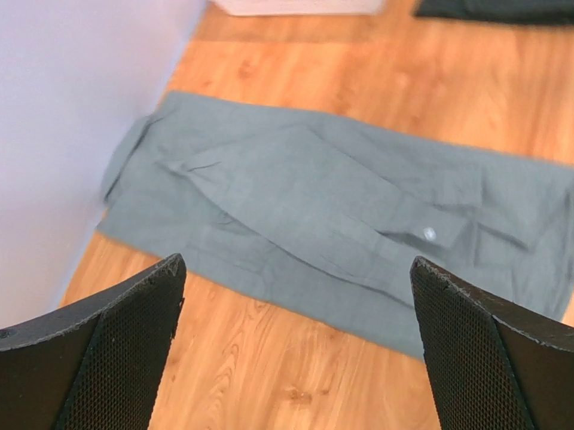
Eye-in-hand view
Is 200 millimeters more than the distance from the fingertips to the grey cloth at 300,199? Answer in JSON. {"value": false}
